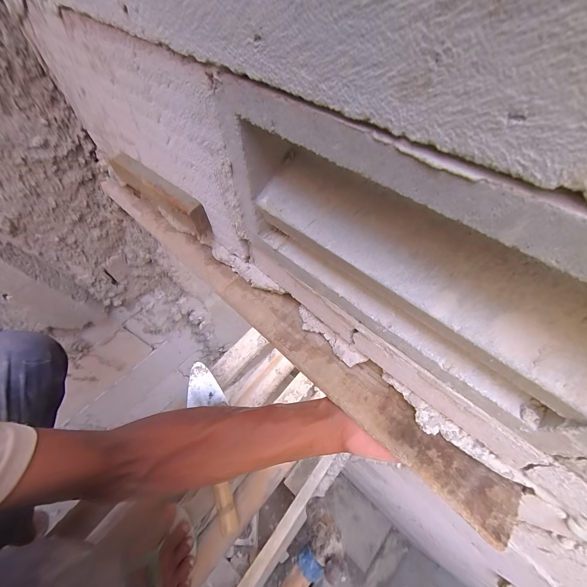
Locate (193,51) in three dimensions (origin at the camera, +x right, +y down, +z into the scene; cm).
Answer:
(-6.0, -14.5, 15.6)

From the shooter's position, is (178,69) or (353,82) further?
(178,69)

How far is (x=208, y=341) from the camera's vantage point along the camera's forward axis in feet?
3.651

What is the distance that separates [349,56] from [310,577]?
468mm

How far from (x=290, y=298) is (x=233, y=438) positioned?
0.175 meters

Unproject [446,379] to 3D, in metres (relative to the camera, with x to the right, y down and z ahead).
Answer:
(0.116, 0.065, 0.198)

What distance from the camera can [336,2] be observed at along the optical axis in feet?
0.305

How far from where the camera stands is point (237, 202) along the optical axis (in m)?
0.244

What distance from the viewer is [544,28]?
6.6cm

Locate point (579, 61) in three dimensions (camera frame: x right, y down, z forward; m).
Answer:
(0.072, -0.058, 0.066)

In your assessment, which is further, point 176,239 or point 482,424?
point 176,239

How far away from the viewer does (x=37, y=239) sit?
19.02 inches

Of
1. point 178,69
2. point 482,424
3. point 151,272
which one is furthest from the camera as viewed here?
point 151,272

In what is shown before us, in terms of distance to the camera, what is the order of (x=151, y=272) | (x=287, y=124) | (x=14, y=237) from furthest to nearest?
(x=151, y=272), (x=14, y=237), (x=287, y=124)

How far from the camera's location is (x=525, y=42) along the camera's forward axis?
0.228ft

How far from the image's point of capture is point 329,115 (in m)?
0.123

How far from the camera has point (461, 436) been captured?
23.6 centimetres

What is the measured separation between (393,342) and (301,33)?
199 mm

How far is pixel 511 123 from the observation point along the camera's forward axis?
81 millimetres

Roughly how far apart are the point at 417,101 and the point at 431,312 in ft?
0.381

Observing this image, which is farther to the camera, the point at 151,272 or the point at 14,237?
the point at 151,272

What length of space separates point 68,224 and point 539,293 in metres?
0.687

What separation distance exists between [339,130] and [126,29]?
0.189 meters
